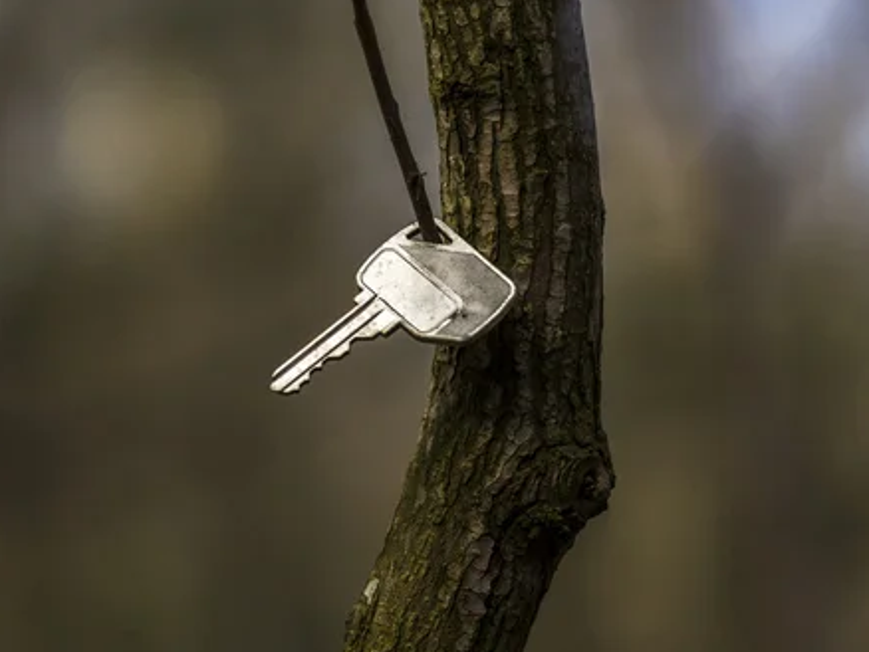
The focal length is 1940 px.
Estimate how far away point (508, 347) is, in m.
0.418
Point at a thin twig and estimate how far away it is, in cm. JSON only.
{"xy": [387, 96], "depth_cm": 38.2}
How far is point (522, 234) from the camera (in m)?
0.421
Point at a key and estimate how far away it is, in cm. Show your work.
Location: (409, 302)
Endpoints: (274, 371), (491, 264)
Span in pixels = √((491 − 274)² + (371 − 264)²) = 242 px
Real span ≈ 5.0 cm
Distance = focal length × real span / span in pixels = 1940 × 5.0 / 242 = 40.1 cm
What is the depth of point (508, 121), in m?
0.420
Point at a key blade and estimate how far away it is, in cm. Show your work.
Location: (336, 341)
Endpoints: (270, 389), (385, 308)
Span in pixels = √((385 − 270)² + (389 − 308)²) = 141 px
Real span ≈ 3.0 cm
Distance = focal length × real span / span in pixels = 1940 × 3.0 / 141 = 41.3 cm
